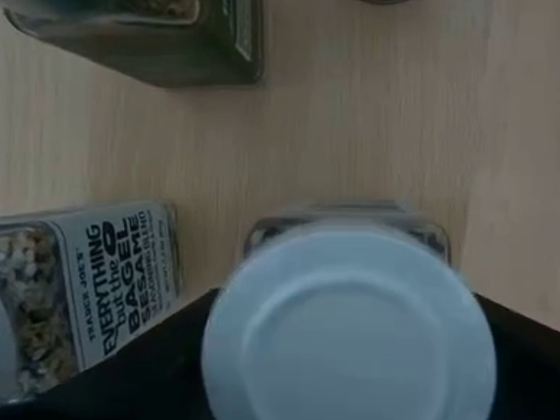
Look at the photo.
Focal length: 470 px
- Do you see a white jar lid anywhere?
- yes
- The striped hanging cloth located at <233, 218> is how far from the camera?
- The camera can't see the striped hanging cloth from here.
